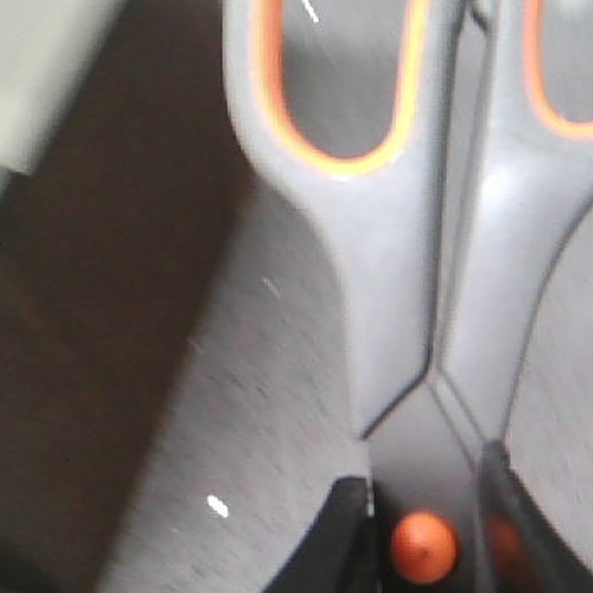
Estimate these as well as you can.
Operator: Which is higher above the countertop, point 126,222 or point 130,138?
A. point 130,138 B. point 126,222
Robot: A.
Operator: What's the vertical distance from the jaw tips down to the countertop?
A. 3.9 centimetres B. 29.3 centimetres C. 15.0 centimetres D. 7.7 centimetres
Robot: B.
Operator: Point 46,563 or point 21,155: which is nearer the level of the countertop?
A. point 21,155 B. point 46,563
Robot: B.
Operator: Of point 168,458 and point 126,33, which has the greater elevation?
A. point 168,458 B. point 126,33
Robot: B.
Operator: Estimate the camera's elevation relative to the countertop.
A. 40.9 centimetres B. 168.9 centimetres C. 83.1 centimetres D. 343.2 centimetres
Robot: A.
